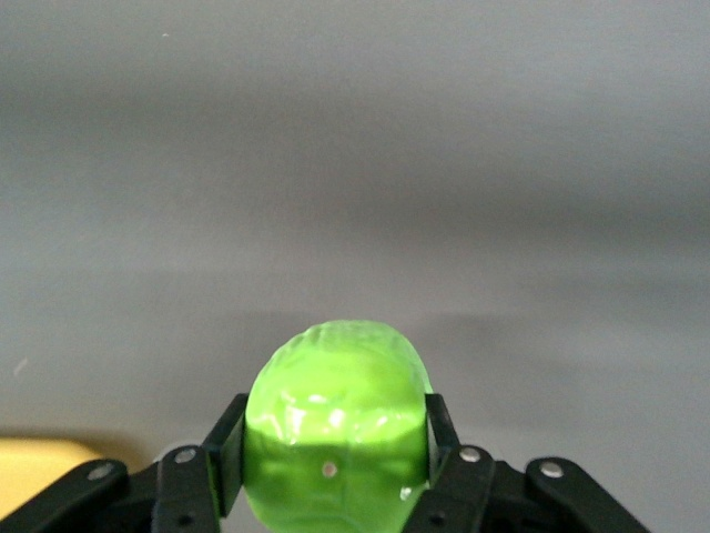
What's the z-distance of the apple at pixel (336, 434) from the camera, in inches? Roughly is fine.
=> about 5 inches
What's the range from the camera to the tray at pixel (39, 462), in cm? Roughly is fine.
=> about 30 centimetres
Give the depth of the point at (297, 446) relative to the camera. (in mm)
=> about 120 millimetres
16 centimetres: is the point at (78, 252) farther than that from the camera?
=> yes
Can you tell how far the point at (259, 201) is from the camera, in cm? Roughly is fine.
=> about 28 centimetres
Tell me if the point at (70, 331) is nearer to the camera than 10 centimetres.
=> no
